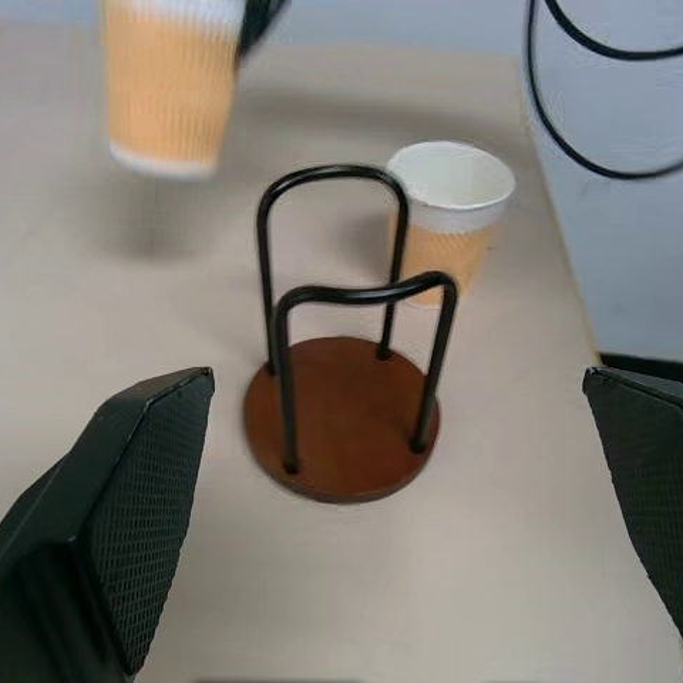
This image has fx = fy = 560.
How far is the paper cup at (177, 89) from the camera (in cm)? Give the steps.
True size ≈ 6.3 cm
Edges: (106, 89), (232, 89)
Size in the image = 232 - 106 = 126 px
Distance from the camera = focal length * true size / size in the image = 560 * 6.3 / 126 = 28.0 cm
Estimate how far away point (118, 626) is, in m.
0.065
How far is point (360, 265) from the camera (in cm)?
38.8
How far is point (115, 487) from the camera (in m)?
0.065
